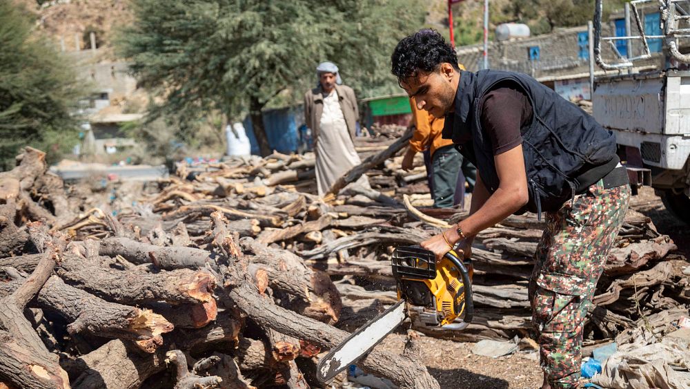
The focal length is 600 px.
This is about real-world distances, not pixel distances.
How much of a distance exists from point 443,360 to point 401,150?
4480 millimetres

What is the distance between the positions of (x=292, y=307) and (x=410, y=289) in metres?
1.37

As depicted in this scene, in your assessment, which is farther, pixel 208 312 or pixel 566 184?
pixel 208 312

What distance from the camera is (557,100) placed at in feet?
8.87

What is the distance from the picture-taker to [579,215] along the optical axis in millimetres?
2752

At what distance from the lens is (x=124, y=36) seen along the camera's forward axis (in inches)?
702

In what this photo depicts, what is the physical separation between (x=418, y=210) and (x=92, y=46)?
6090 centimetres

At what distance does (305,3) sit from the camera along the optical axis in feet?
54.2

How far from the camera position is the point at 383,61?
60.8ft

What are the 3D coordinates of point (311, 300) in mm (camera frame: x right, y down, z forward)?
(-216, 682, 3877)

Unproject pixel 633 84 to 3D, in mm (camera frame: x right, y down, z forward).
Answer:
(2599, -988, 5398)

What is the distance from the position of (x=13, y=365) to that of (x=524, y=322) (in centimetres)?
326

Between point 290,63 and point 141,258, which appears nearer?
point 141,258

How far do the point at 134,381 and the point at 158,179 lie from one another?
9339 millimetres

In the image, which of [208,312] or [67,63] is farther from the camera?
[67,63]

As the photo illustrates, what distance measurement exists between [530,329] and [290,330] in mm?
1931

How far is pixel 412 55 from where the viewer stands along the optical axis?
260 cm

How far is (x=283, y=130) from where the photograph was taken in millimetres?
21891

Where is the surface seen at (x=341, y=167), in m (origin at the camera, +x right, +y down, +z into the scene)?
(-0.04, -0.38, 8.45)

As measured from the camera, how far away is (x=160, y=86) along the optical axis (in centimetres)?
1859

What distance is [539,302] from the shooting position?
2.84 metres

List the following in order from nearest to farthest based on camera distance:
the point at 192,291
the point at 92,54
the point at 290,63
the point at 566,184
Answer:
1. the point at 566,184
2. the point at 192,291
3. the point at 290,63
4. the point at 92,54

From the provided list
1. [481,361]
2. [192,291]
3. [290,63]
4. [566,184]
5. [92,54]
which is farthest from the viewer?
[92,54]
